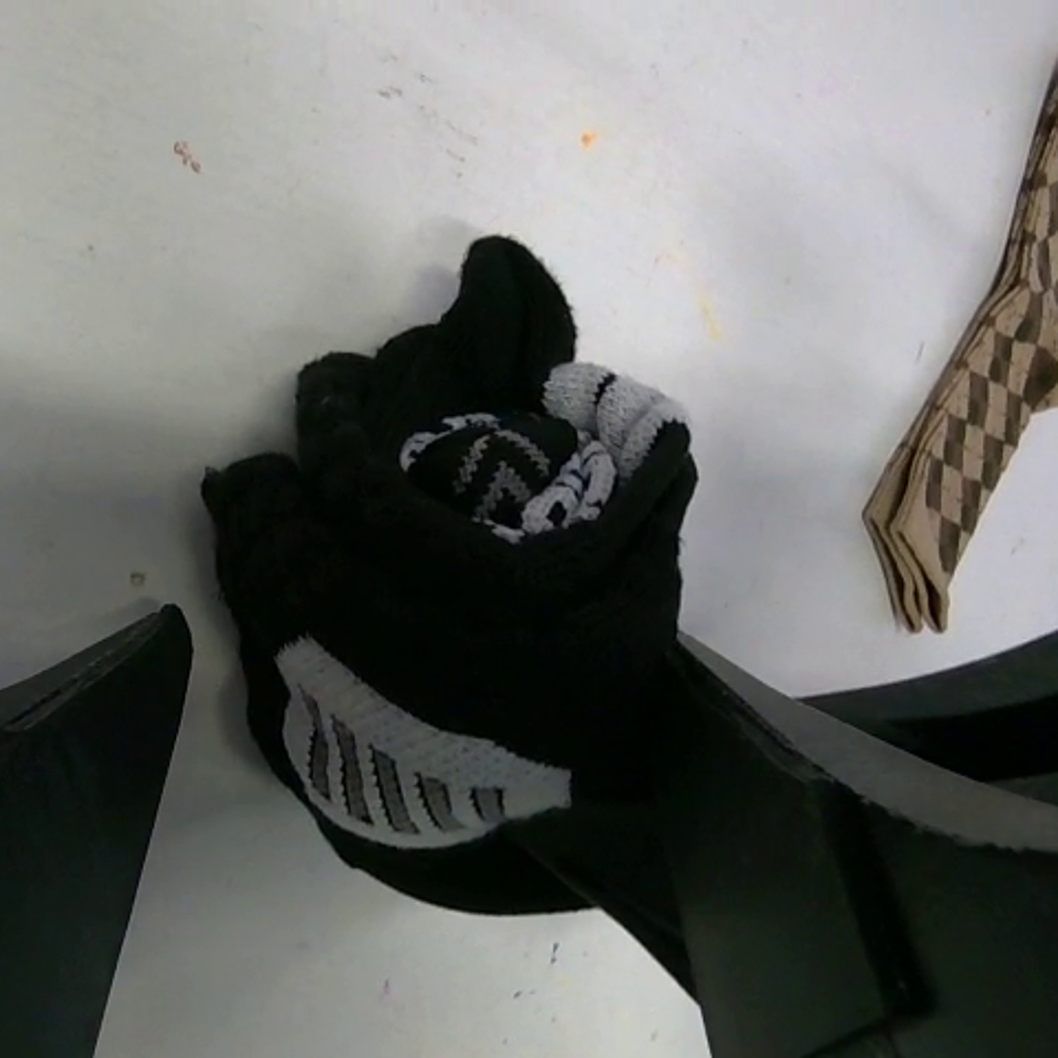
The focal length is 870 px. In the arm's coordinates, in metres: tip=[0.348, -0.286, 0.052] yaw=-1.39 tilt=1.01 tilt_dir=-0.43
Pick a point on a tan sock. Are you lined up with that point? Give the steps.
Tan sock: at (1023, 362)
Spot straight below the gripper: (410, 636)
Gap right in the picture ~ 0.385 m
Gap up in the picture ~ 0.072 m
Picture right, in the arm's axes = (cos(yaw), sin(yaw)) = (cos(-1.39), sin(-1.39)) = (0.180, -0.984)
Picture up, in the arm's axes = (-sin(yaw), cos(yaw)) = (0.984, 0.180)
Move = gap right * picture right + gap up * picture up = 0.385 * (0.180, -0.984) + 0.072 * (0.984, 0.180) = (0.140, -0.366) m
New position = tip + move = (0.348, -0.286) + (0.140, -0.366) = (0.488, -0.652) m
Distance to move = sqrt(0.140**2 + (-0.366)**2) = 0.392 m
Lined up (within 0.02 m)? 0.392 >= 0.02, so no
